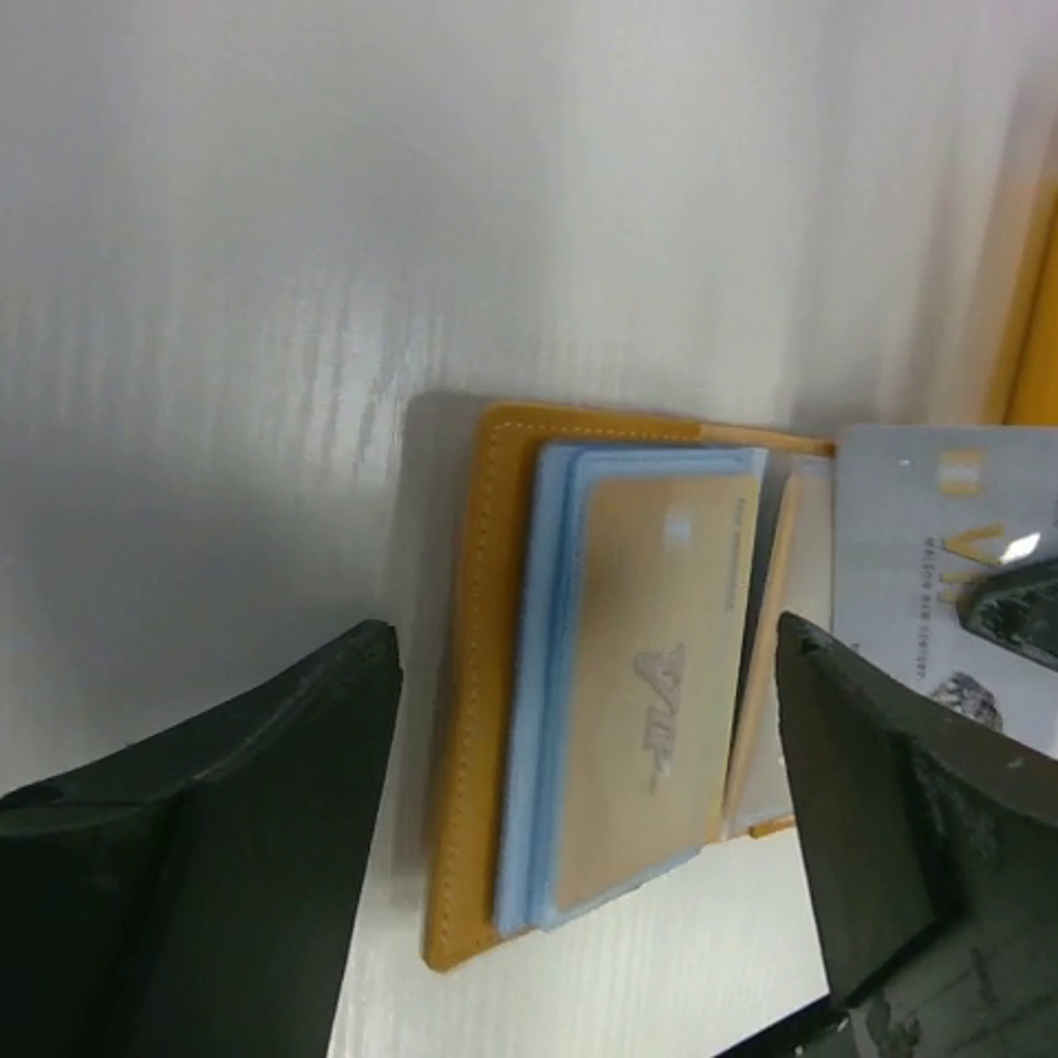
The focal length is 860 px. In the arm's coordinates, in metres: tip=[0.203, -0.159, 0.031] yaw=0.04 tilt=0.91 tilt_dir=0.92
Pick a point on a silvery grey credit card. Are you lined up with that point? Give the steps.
Silvery grey credit card: at (940, 505)
Where the gripper would land, going straight down: (558, 631)
Gap right in the picture ≈ 0.098 m
Gap up in the picture ≈ 0.013 m
Picture right, in the arm's axes = (cos(yaw), sin(yaw)) = (cos(0.04), sin(0.04)) = (0.999, 0.040)
Picture up, in the arm's axes = (-sin(yaw), cos(yaw)) = (-0.040, 0.999)
Move = gap right × picture right + gap up × picture up = 0.098 × (0.999, 0.040) + 0.013 × (-0.040, 0.999) = (0.097, 0.017) m
New position = tip + move = (0.203, -0.159) + (0.097, 0.017) = (0.300, -0.142) m
Length of the move = √(0.097² + 0.017²) = 0.098 m
Lined up (within 0.02 m)? 0.098 ≥ 0.02, so no
